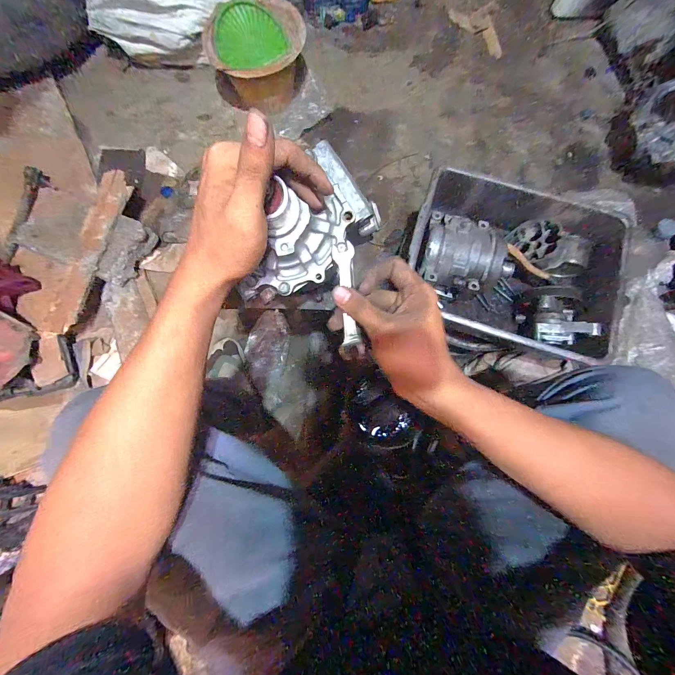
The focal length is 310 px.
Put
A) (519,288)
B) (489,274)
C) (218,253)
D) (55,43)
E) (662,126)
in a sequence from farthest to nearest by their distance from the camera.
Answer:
(55,43) → (662,126) → (519,288) → (489,274) → (218,253)

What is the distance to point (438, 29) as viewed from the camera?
3.210 ft

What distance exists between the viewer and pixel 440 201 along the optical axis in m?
0.606

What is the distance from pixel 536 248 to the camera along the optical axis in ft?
2.104

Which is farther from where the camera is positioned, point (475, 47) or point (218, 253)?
point (475, 47)

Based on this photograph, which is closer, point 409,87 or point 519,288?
point 519,288

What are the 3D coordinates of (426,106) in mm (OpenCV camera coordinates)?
(270, -699, 924)

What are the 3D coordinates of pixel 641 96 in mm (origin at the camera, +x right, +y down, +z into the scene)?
(834, -660, 837)

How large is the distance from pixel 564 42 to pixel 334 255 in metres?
1.319

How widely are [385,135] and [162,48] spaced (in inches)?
27.57

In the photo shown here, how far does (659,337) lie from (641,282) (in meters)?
0.145

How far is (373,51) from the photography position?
1013 mm

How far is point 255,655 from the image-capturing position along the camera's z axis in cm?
32.3

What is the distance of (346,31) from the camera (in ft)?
3.341

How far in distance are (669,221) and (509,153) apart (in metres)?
0.464

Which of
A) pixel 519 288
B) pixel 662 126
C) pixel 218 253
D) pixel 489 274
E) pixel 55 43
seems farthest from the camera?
pixel 55 43

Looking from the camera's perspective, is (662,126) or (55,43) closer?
(662,126)

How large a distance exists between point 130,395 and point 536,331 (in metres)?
0.642

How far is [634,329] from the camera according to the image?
2.665 ft

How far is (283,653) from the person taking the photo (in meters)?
0.334

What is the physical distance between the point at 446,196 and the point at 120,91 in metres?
1.066

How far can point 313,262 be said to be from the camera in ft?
0.945

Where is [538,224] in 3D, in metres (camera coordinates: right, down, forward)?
(0.417, -0.234, 0.634)
